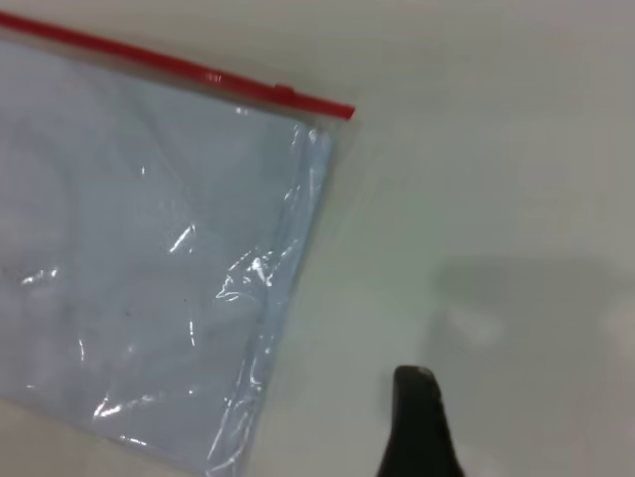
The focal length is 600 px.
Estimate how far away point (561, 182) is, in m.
0.340
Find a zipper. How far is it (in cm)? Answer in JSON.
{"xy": [169, 65], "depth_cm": 38.5}
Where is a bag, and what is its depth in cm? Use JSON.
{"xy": [149, 249], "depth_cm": 37.3}
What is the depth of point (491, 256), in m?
0.341
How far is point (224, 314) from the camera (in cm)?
36.1
